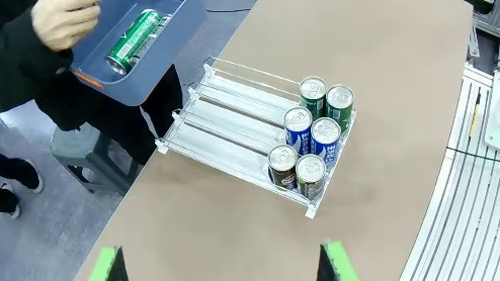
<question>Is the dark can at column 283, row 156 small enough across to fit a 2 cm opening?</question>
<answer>No.</answer>
